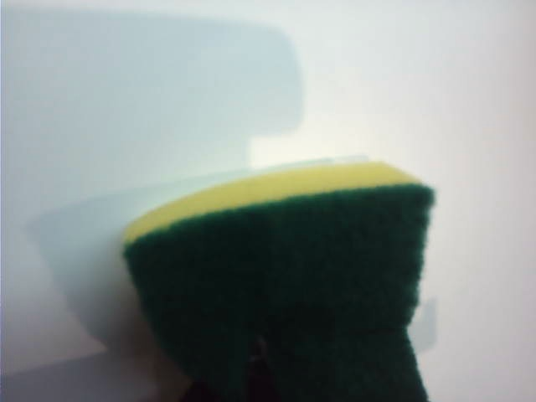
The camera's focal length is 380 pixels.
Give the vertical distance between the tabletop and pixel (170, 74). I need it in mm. 0
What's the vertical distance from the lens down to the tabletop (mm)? 100
